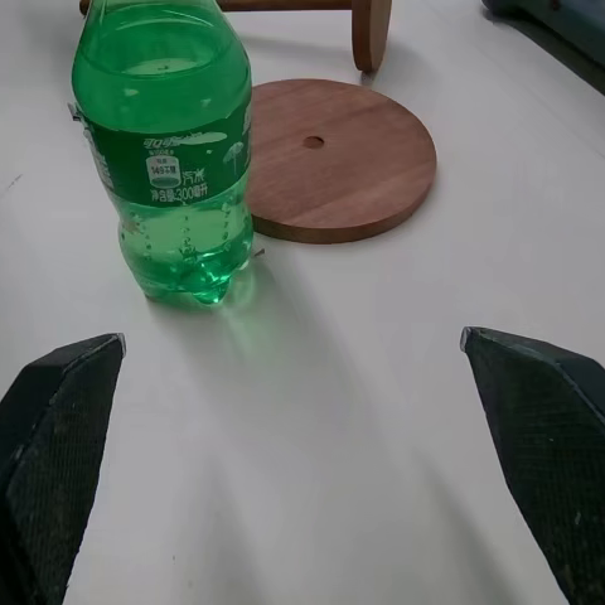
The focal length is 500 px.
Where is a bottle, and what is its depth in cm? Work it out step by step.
Position in the image: (168, 163)
Edge pixels: (93, 152), (248, 150)
Span in the image = sqrt((248 - 93)^2 + (152 - 150)^2) = 155 px
True span: about 5.3 cm
Depth = focal length * true span / span in the image = 500 * 5.3 / 155 = 17.1 cm
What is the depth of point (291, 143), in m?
0.290
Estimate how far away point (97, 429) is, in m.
0.088
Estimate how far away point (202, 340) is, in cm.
22.2
